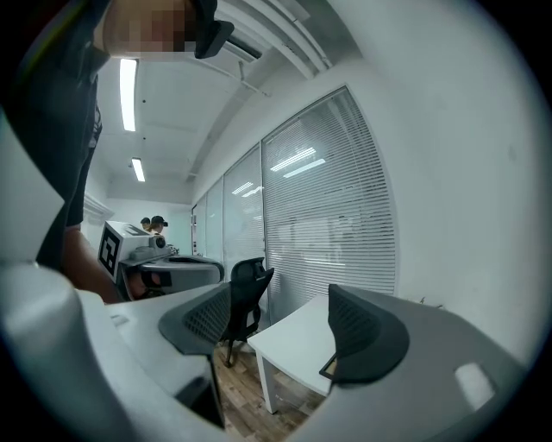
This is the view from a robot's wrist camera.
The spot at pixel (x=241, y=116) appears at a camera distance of seven feet.
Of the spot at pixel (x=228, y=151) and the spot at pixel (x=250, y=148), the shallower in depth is the spot at pixel (x=250, y=148).
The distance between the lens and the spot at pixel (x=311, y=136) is four feet.
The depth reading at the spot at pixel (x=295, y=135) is four feet.
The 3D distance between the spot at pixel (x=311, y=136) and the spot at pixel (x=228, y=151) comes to six feet.
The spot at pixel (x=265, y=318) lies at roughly four feet from the camera.
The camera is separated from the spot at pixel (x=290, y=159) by four feet.
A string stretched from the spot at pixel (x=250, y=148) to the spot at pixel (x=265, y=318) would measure seven feet.
